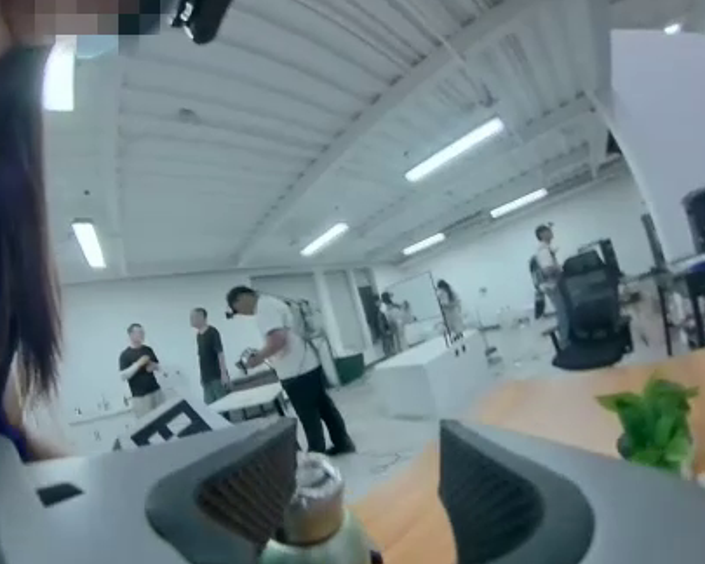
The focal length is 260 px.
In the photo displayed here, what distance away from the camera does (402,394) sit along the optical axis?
2.74m

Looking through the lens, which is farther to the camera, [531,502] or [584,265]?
[584,265]

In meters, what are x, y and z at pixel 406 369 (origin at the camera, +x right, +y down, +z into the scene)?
(0.573, 0.943, 2.689)

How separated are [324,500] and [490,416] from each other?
0.71 meters

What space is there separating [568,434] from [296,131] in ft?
8.25

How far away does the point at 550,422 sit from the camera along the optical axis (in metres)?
0.48

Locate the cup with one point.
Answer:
(317, 561)

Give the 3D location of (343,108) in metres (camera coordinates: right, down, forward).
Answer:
(-0.086, -1.434, 1.965)

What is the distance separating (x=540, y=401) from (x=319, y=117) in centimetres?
234.4

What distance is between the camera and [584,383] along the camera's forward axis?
574 millimetres

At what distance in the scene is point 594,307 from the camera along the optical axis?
60.60 inches

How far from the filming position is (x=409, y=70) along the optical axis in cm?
166.8

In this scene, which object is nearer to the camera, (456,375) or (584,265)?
(584,265)

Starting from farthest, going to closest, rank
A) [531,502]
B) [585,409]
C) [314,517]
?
[585,409] → [314,517] → [531,502]

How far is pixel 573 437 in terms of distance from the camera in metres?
0.38

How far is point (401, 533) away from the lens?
0.32m

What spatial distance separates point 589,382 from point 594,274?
1.59 m

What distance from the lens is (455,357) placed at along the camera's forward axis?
2.85 meters
